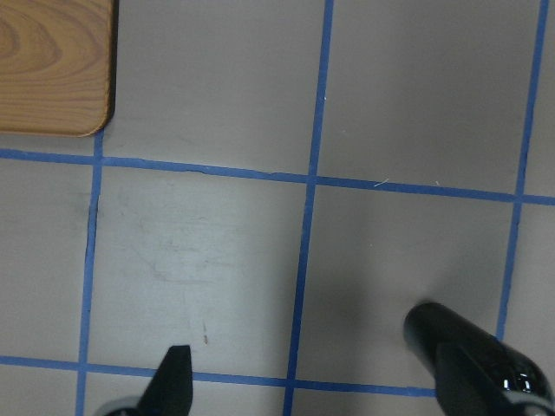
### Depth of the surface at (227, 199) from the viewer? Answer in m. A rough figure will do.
0.46 meters

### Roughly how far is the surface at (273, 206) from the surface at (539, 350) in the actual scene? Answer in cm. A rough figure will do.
36 centimeters

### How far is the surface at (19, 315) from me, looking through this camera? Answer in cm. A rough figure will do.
46 centimeters

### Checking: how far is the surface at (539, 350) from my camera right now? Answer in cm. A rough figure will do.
48 centimeters

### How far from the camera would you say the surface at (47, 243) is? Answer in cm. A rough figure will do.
45 centimeters

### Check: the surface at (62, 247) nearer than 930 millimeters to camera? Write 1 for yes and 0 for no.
1

